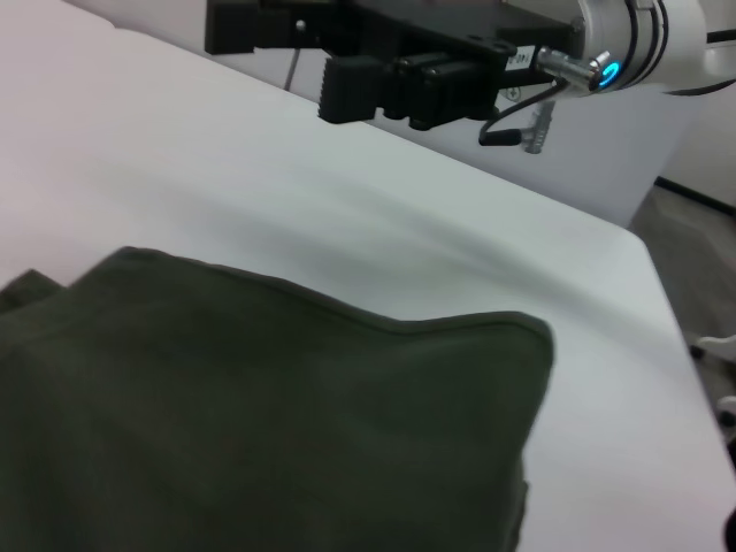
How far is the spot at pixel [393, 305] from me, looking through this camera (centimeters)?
42.6 centimeters
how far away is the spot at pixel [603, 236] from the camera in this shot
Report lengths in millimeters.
670 millimeters
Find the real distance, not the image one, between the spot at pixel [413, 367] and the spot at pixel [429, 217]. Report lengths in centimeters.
22.1 centimeters
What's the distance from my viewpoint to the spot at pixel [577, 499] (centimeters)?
33.1 centimeters
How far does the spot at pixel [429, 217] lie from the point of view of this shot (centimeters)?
56.2 centimeters
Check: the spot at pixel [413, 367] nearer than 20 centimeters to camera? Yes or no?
no
